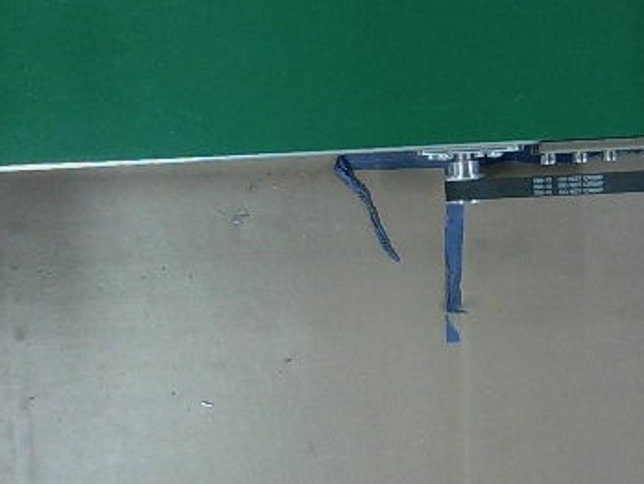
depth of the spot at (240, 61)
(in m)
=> 0.400 m
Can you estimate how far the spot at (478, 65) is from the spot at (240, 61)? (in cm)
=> 10.9 cm
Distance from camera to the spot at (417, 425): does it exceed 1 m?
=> no
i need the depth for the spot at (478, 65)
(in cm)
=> 39.1 cm
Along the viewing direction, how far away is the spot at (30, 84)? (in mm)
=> 409 mm
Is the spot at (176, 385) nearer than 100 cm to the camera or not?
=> yes
